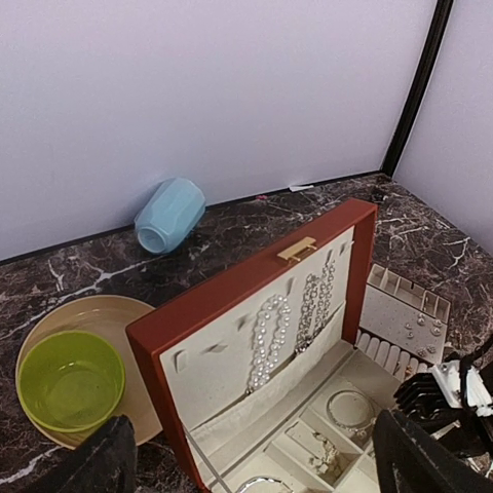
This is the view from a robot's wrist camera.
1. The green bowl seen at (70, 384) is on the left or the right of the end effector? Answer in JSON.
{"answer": "left"}
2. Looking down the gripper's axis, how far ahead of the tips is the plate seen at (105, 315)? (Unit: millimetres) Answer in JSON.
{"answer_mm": 274}
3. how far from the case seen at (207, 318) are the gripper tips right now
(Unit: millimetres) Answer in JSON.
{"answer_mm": 96}
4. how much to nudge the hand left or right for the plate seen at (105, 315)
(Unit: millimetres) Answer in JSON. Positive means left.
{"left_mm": 181}
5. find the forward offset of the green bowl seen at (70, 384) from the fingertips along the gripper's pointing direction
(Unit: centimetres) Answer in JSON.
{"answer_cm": 17.5}
